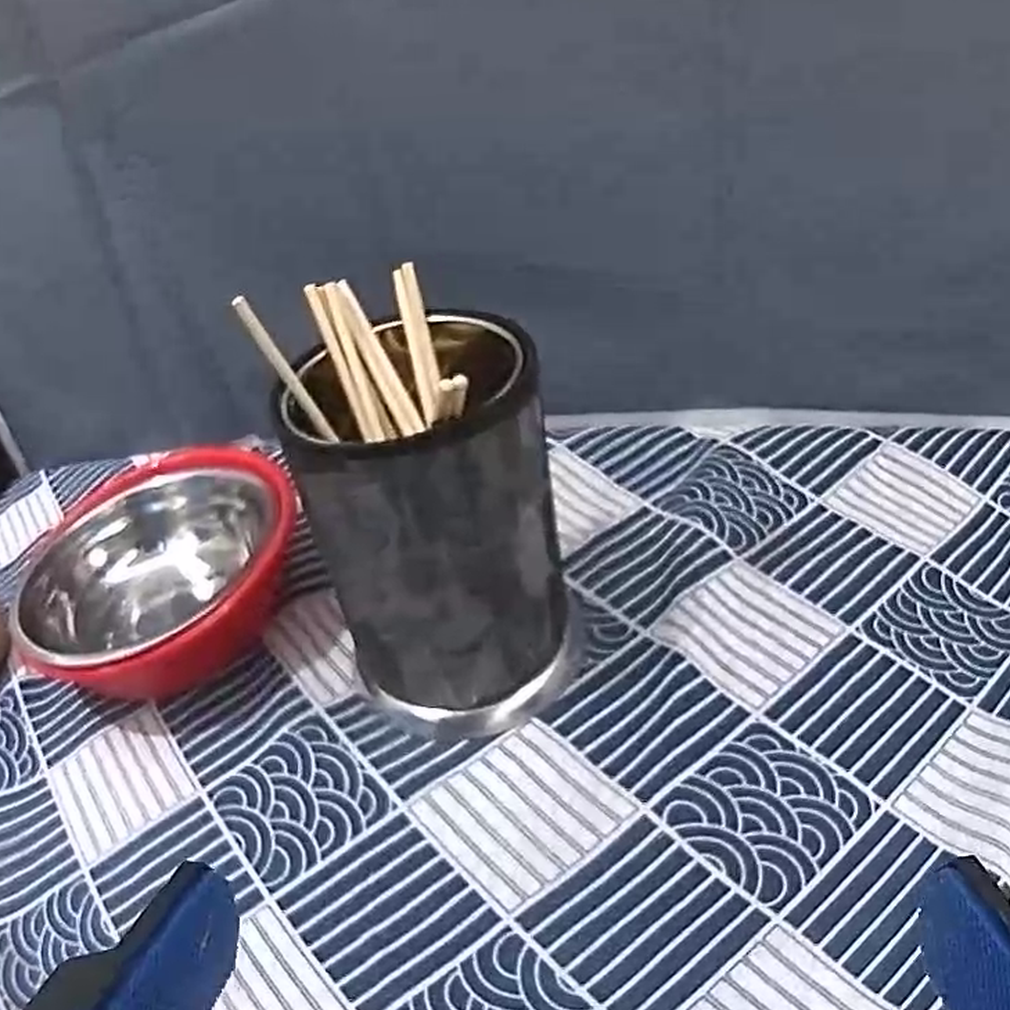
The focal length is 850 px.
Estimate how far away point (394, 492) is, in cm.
29.6
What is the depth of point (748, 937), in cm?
31.5
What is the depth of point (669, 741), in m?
0.381
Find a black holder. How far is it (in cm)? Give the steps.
Pixel: (434, 531)
Endpoints: (329, 571), (551, 493)
Size in pixels = sqrt((551 - 329)**2 + (571 - 493)**2) = 235 px
Physical size ~ 9.4 cm
Depth = focal length * physical size / size in pixels = 850 * 9.4 / 235 = 34.0 cm
